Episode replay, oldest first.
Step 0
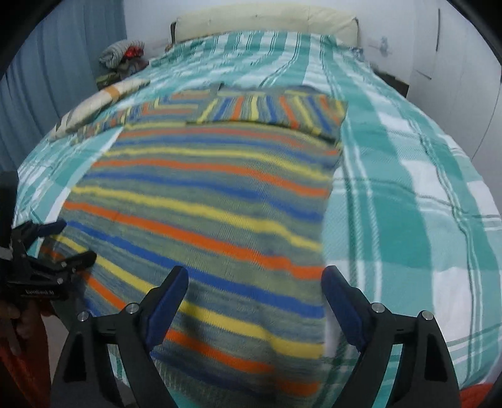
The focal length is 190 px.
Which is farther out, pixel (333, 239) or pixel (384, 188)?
pixel (384, 188)

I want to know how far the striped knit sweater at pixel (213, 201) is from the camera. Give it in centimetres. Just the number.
16.8

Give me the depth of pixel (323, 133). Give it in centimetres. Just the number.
23.5

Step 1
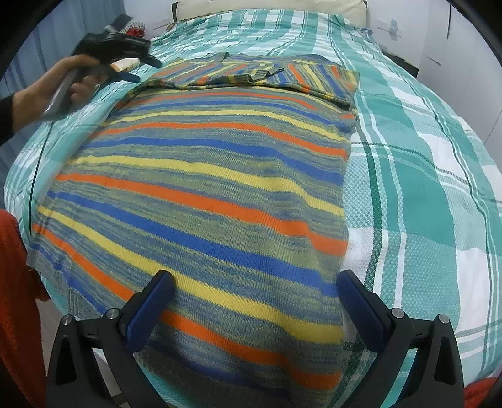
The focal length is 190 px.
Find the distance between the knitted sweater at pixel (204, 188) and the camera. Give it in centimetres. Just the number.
12.7

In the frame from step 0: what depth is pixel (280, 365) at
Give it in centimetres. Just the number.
9.3

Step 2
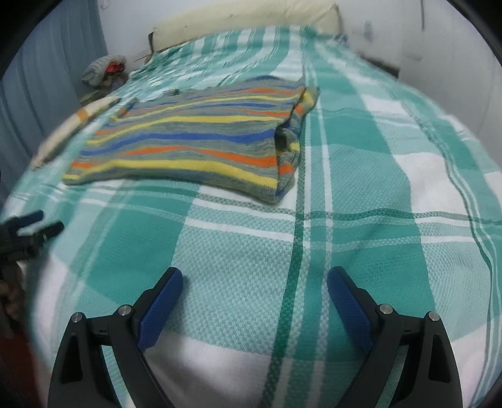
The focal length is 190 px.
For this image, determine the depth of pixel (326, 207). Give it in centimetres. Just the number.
11.8

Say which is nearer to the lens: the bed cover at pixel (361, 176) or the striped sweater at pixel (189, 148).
bed cover

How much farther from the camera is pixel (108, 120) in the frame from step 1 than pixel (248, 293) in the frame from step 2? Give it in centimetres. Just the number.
12.4

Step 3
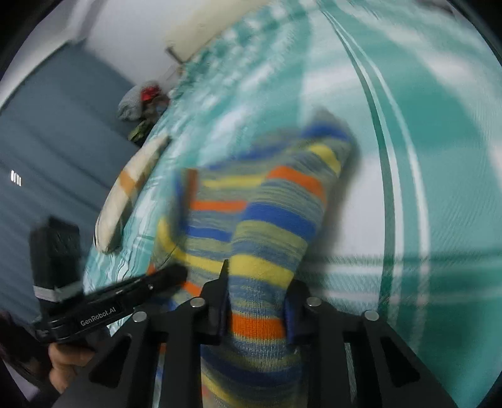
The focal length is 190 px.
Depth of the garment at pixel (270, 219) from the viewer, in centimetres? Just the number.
8.9

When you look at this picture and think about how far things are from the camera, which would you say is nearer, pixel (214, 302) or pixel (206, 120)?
pixel (214, 302)

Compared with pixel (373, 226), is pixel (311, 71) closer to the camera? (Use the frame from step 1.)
no

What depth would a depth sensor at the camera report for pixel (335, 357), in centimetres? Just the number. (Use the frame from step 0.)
9.3

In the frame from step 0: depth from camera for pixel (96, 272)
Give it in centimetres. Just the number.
12.9

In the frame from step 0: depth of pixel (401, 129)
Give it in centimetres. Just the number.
25.8

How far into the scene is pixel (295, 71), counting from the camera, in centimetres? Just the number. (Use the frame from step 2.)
36.5

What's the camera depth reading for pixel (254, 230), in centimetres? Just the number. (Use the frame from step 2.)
11.5

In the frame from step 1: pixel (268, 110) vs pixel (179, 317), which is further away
pixel (268, 110)

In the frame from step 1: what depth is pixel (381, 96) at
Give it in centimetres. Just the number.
21.7

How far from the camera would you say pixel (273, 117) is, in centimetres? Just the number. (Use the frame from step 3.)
19.6

